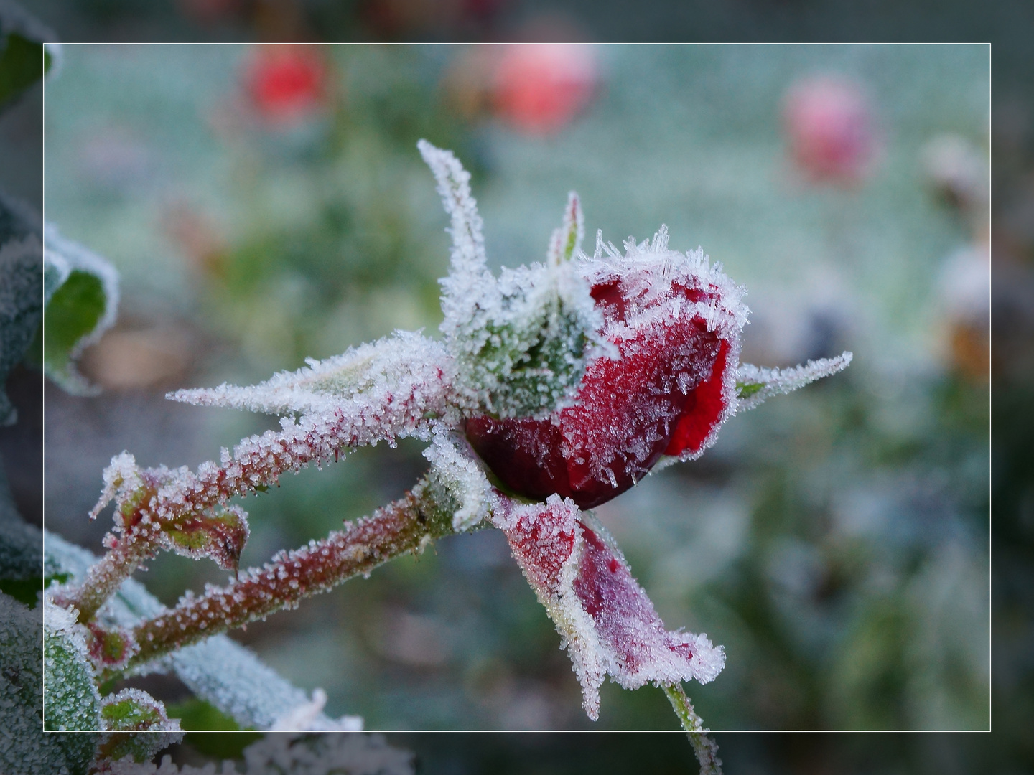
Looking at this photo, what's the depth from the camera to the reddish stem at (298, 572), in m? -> 0.137 meters
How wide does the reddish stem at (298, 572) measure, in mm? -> 4 millimeters
